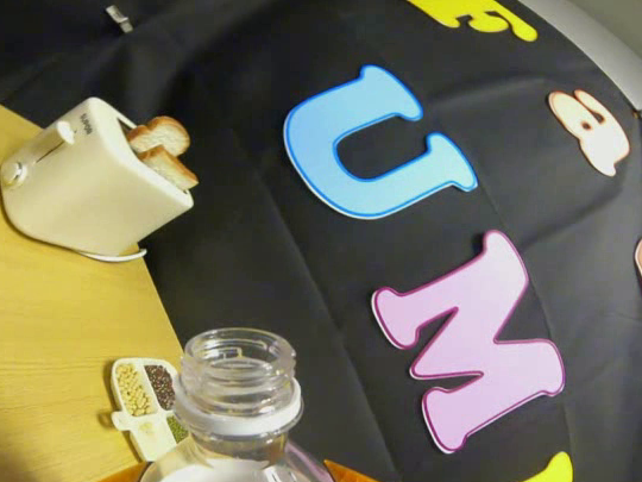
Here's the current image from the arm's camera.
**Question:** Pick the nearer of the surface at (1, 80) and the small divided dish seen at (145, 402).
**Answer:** the small divided dish seen at (145, 402)

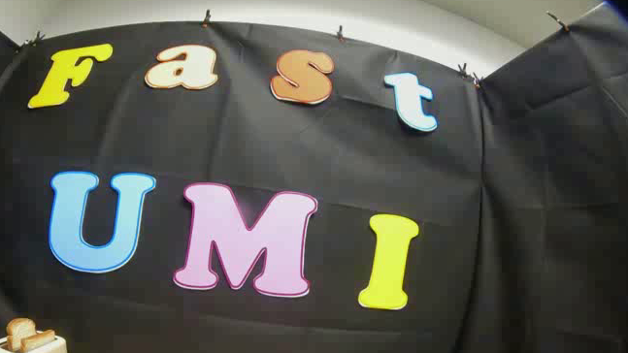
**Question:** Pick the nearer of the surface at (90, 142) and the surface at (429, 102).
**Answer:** the surface at (90, 142)

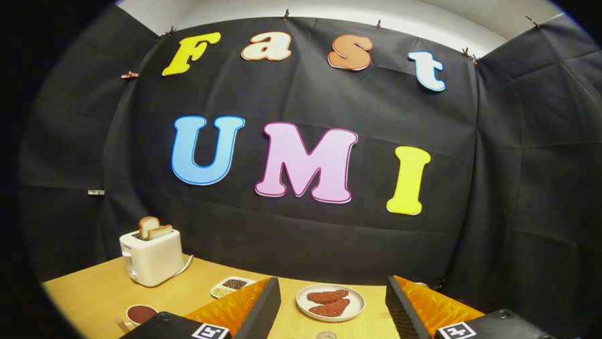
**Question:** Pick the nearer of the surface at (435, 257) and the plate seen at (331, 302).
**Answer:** the plate seen at (331, 302)

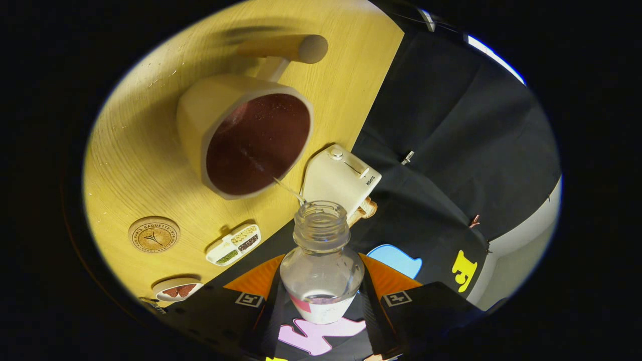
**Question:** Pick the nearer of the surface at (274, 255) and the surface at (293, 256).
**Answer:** the surface at (293, 256)

